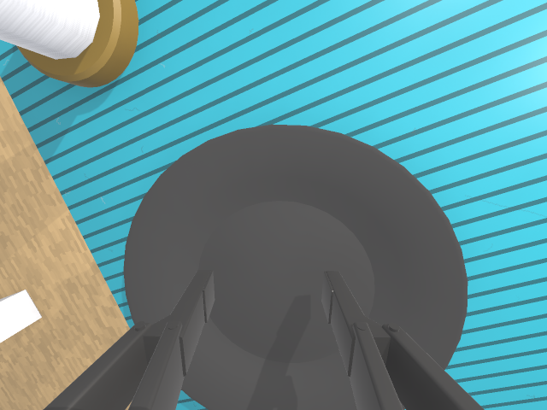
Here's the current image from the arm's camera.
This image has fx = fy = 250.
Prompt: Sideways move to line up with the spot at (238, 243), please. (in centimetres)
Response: Just about 2.4 centimetres left.

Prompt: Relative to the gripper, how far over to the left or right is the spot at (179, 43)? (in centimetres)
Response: My estimate is 6.3 centimetres left.

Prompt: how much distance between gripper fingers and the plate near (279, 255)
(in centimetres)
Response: Around 3.1 centimetres, I'd say.

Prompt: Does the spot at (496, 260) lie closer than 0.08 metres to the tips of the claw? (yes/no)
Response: no

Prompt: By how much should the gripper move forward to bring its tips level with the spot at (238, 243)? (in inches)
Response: Roughly 1.4 inches ahead of the tips.

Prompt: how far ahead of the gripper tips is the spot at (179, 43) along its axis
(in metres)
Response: About 0.056 metres, forward only.

